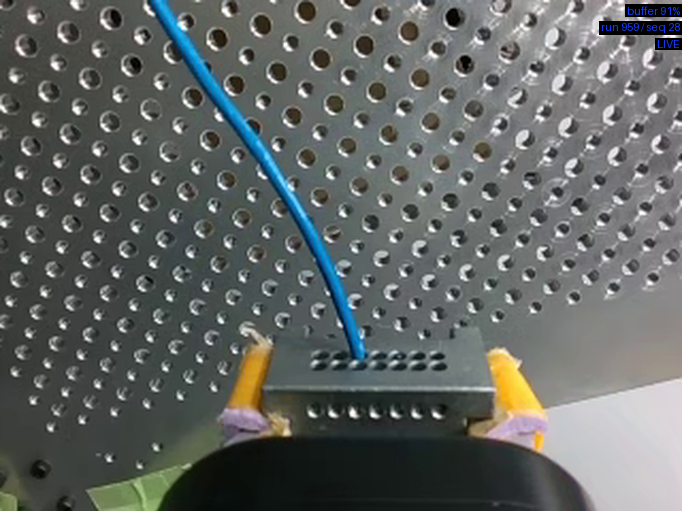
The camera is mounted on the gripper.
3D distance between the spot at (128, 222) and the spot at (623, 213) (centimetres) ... 24
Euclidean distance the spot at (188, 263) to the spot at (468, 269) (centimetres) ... 14
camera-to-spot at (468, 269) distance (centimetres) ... 33
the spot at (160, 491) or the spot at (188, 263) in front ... spot at (188, 263)
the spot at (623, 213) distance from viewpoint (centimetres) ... 31
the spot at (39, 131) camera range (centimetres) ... 30
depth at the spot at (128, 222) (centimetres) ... 32
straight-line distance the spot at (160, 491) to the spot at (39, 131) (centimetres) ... 22
